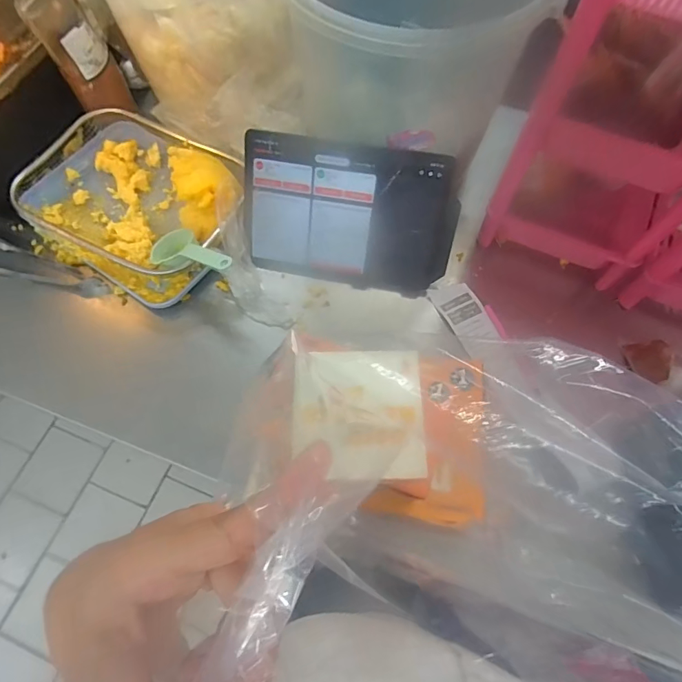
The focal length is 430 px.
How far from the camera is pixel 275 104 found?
2.032ft

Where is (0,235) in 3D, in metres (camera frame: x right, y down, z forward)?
(-0.466, -0.144, 0.596)

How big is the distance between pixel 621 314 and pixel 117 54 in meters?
0.807

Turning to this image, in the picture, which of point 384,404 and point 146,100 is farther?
point 146,100

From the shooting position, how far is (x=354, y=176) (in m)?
0.521

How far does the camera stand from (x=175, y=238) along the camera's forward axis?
0.562 meters

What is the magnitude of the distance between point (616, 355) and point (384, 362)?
338 millimetres

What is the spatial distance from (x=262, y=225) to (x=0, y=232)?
36.6 centimetres

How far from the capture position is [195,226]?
23.69 inches

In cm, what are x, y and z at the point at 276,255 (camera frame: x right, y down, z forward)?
(-8.7, -11.5, 59.0)

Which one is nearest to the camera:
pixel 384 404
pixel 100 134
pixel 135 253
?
pixel 384 404

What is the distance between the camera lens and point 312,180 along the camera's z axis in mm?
532

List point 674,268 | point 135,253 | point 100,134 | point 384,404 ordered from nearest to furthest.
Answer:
point 384,404 < point 674,268 < point 135,253 < point 100,134

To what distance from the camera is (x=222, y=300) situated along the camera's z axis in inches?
22.54

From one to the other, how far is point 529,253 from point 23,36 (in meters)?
0.725

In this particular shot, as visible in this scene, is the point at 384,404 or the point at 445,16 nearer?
the point at 384,404

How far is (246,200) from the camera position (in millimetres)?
559

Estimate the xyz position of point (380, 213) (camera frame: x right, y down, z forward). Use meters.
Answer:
(0.049, -0.156, 0.533)

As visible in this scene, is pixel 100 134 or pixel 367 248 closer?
pixel 367 248

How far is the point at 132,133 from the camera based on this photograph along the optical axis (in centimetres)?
66.9

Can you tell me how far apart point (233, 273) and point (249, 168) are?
0.131 m

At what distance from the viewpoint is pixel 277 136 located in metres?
0.517

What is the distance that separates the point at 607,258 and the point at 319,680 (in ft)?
1.751
